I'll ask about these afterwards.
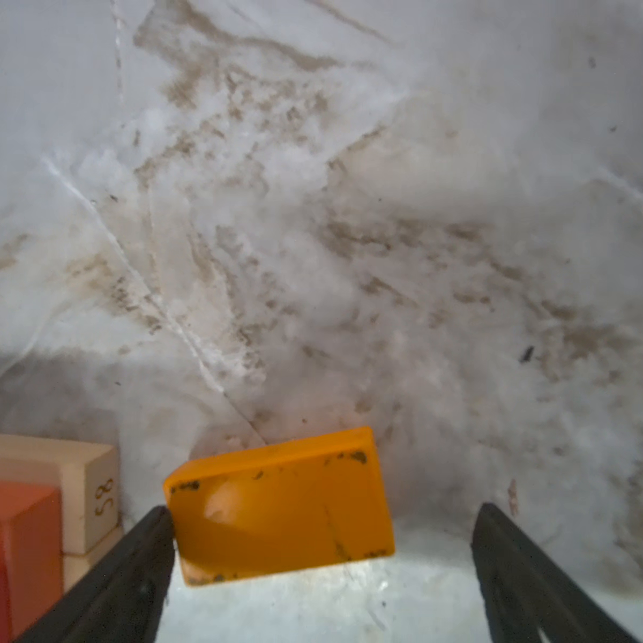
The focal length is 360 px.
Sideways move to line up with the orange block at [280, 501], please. 1.0 centimetres left
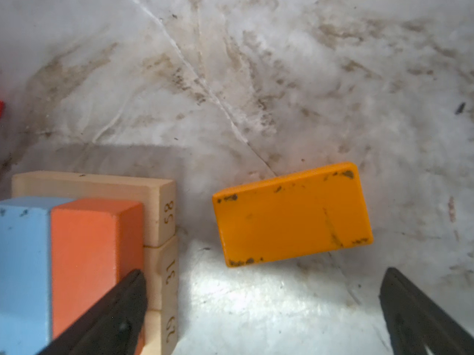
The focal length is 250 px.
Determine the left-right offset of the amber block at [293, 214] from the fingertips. 1.2 centimetres right
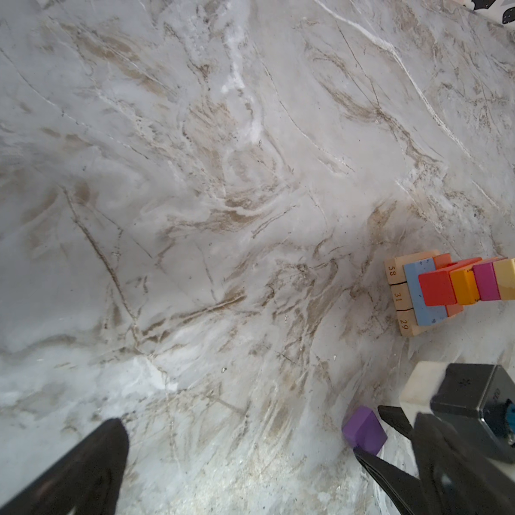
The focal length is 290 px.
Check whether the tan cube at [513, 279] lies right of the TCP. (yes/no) yes
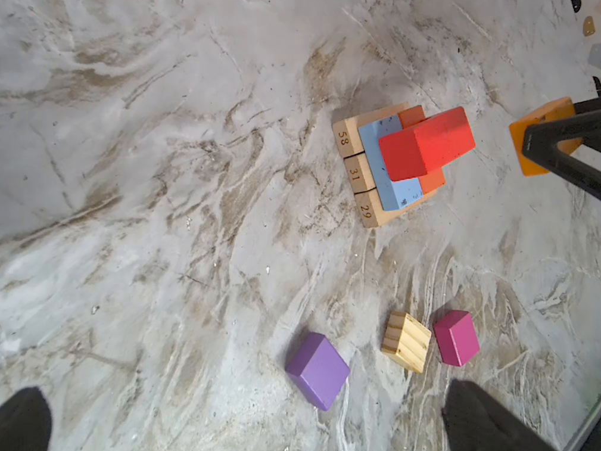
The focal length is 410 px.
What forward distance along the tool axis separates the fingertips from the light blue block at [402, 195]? 18.8 centimetres
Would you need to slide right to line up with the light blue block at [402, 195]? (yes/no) yes
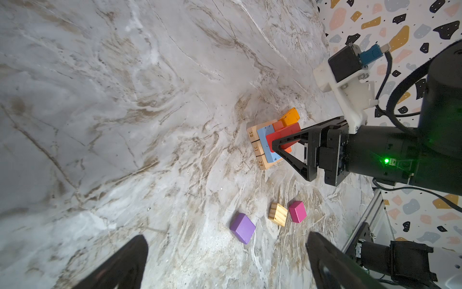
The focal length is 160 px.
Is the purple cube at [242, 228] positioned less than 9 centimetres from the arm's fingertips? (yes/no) no
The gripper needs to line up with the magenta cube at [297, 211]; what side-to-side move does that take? 13.8 centimetres right
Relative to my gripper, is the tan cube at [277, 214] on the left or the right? right
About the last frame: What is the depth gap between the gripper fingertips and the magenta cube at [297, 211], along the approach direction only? 17.7 centimetres
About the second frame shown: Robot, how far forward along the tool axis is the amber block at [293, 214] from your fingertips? 1.2 centimetres
